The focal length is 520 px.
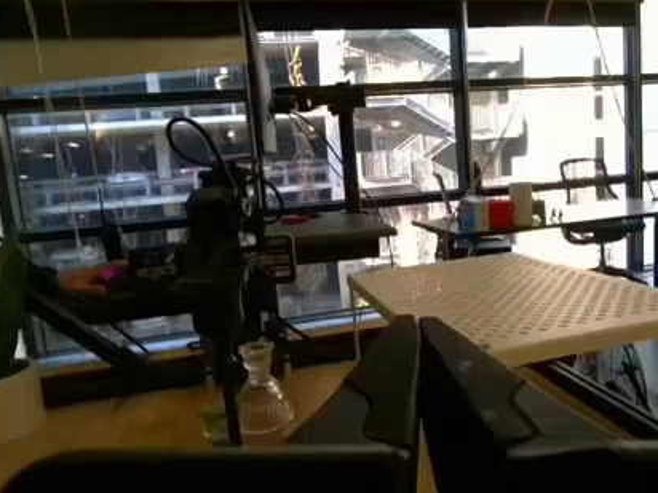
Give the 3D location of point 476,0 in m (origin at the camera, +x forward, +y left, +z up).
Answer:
(3.387, -0.997, 1.653)

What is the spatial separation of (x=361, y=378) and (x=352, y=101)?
1416 millimetres

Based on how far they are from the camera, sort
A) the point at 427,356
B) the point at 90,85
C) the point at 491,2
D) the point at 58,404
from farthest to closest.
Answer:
the point at 491,2 → the point at 90,85 → the point at 58,404 → the point at 427,356

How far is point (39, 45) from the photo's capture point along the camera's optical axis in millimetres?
2940

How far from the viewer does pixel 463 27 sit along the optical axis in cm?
338.8

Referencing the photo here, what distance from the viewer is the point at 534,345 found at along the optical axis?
33.1cm

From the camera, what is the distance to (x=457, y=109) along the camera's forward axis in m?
3.607

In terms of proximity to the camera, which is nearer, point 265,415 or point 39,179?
point 265,415

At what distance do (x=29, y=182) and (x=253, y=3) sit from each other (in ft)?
5.514

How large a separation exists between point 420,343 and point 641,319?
338 mm

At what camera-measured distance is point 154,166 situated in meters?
3.238

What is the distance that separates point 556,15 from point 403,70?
122.6 centimetres

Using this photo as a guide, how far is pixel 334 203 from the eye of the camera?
3.751 meters

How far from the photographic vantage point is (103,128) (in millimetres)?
3160

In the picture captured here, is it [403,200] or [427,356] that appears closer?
[427,356]

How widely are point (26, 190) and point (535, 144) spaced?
336.7 centimetres

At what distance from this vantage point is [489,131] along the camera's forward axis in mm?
3661

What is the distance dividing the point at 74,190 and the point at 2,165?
0.378m

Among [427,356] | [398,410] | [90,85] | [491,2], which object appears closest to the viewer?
[398,410]

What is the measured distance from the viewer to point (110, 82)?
310.9 cm

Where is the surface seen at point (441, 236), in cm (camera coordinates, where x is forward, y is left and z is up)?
(266.9, -59.5, 5.0)

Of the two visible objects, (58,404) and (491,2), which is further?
(491,2)

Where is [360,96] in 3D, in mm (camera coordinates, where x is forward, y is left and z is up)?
(1432, -90, 416)
